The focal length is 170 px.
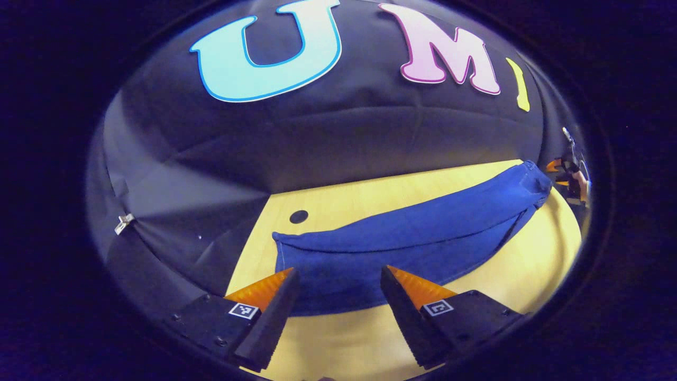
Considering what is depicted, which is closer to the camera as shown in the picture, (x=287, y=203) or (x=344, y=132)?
(x=344, y=132)

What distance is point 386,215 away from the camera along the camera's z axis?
1.202 feet

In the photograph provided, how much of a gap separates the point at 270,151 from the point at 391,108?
1.018 ft

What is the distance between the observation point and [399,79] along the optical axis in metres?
0.26

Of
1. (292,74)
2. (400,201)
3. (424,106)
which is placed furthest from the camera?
(400,201)

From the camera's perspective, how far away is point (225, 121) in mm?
293

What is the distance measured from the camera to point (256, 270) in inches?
12.10

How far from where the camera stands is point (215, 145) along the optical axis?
33.4cm

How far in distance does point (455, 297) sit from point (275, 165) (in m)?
0.47

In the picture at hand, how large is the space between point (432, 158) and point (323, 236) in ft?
1.30

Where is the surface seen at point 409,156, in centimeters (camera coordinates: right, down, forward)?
(20.1, -11.8, 43.5)

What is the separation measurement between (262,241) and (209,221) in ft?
0.89

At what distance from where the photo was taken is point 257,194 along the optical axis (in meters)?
0.50

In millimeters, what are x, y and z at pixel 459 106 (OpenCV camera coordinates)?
(317, -257, 300)

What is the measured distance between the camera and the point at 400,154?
0.43m

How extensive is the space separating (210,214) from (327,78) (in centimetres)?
56.2

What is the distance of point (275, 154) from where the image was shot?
0.40m

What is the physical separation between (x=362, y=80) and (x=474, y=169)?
1.645ft

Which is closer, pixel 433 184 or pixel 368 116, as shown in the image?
pixel 368 116

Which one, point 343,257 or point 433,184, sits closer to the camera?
point 343,257

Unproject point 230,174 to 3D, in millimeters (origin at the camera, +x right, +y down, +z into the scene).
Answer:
(-311, -62, 416)

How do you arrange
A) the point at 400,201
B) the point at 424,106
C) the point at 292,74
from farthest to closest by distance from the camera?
the point at 400,201, the point at 424,106, the point at 292,74

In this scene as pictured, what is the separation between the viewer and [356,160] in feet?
1.45
